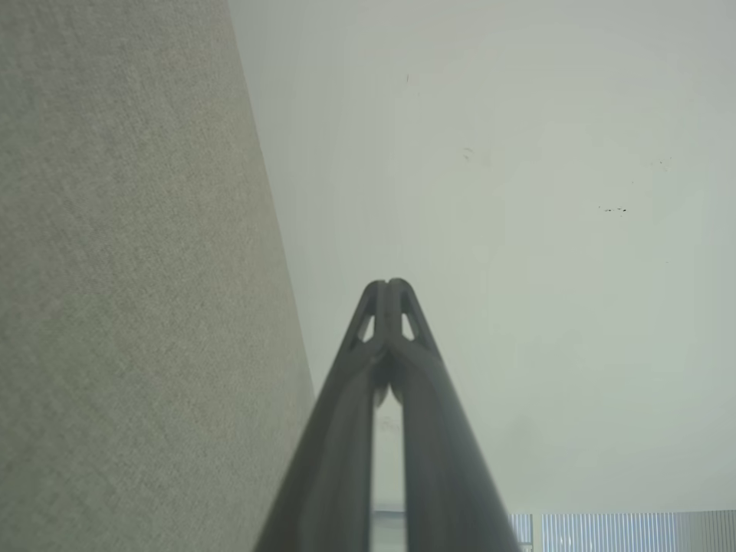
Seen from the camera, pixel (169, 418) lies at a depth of 22.5 centimeters.
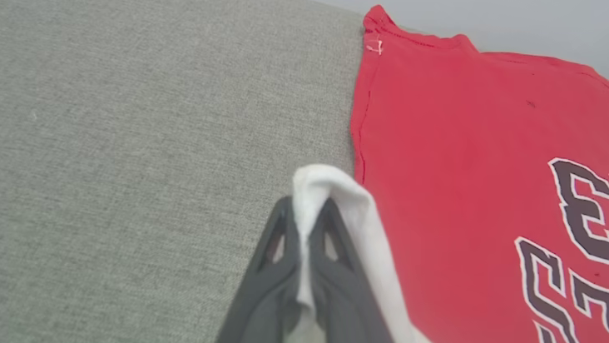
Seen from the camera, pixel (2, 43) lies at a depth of 24.8 centimeters.
